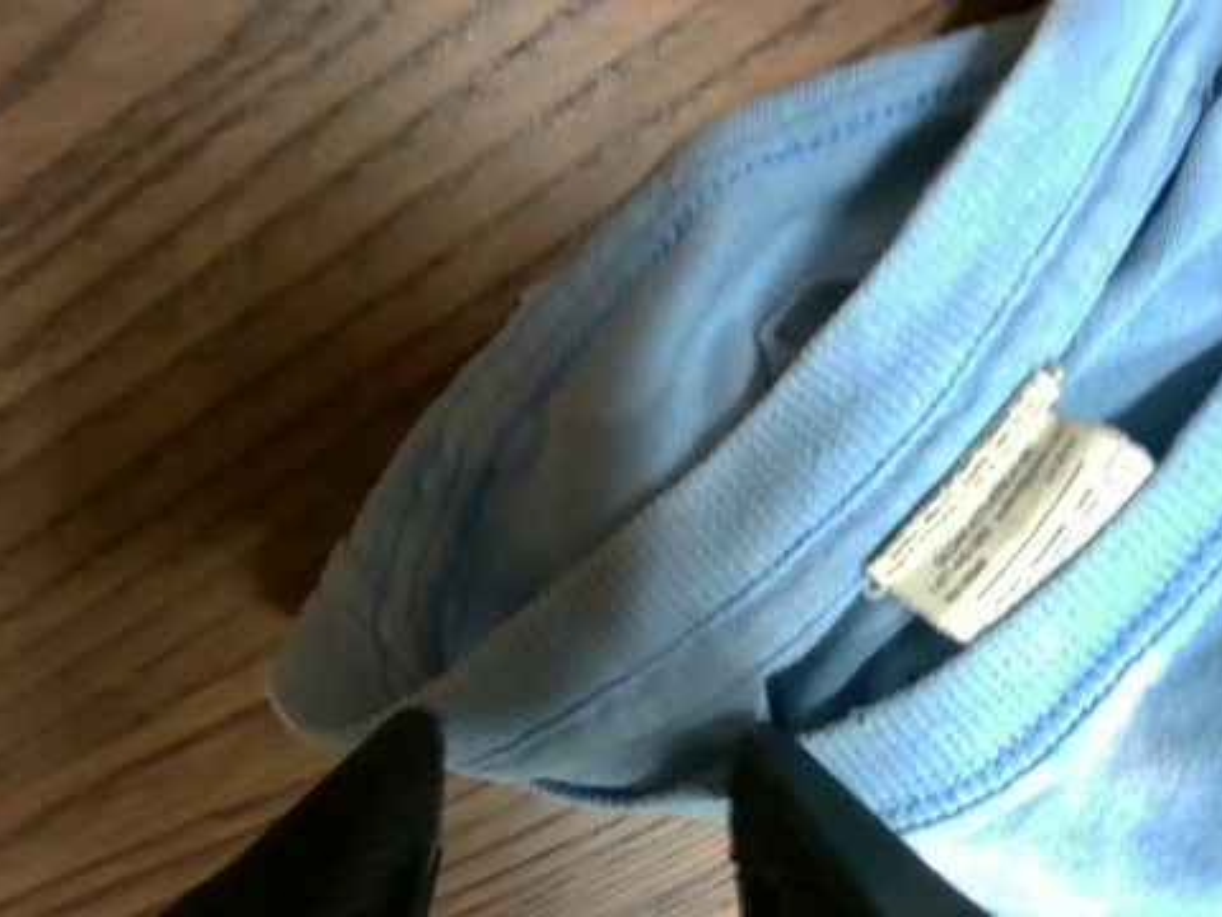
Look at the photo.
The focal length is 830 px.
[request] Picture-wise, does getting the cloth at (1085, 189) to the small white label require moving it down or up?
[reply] down
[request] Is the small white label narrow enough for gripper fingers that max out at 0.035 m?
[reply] Yes
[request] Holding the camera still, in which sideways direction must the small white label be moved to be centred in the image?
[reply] left
